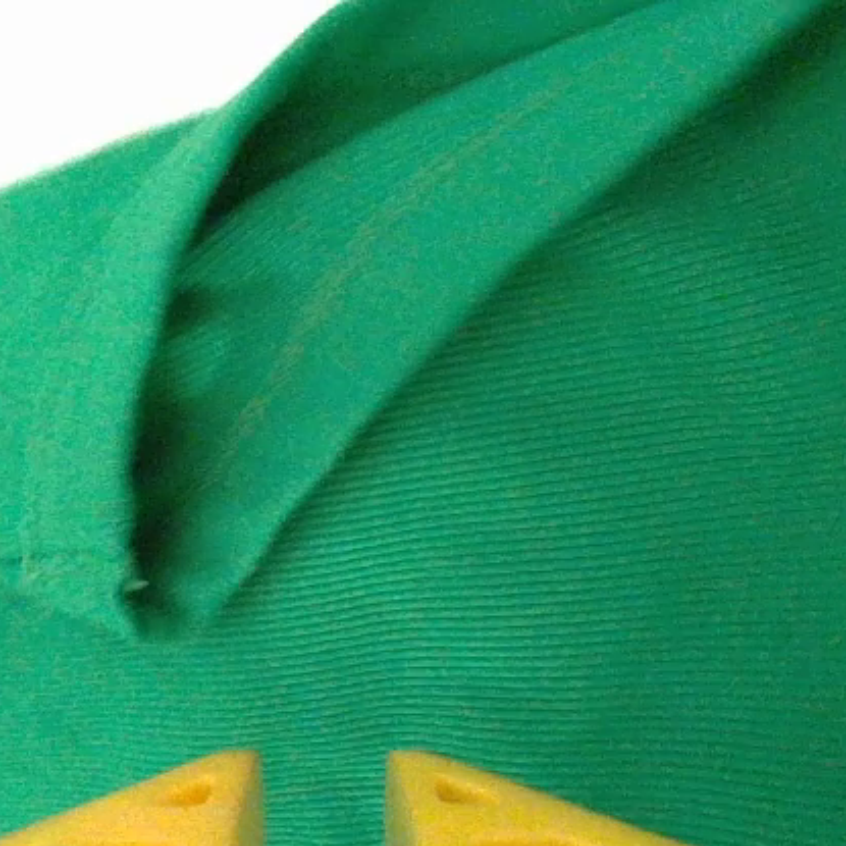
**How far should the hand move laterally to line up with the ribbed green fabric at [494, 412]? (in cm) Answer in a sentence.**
Taken left-right from the claw, the ribbed green fabric at [494, 412] is located 2.5cm to the right.

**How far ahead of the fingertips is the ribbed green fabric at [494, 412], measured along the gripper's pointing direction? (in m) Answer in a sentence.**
Counting only the direction the gripper points, the ribbed green fabric at [494, 412] is ahead of the jaw tips by 0.041m.

